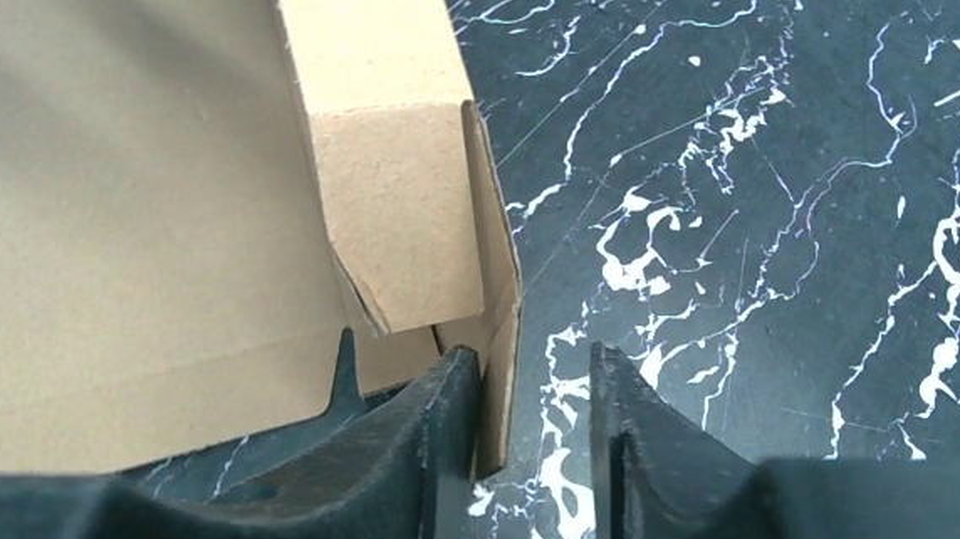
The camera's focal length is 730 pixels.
Where does the cardboard at (177, 175) sit laterally compared with the fingertips?

12.8 cm left.

Project the fingertip-to-cardboard at (177, 175) vector onto the approach axis: how long is it?

11.0 cm.

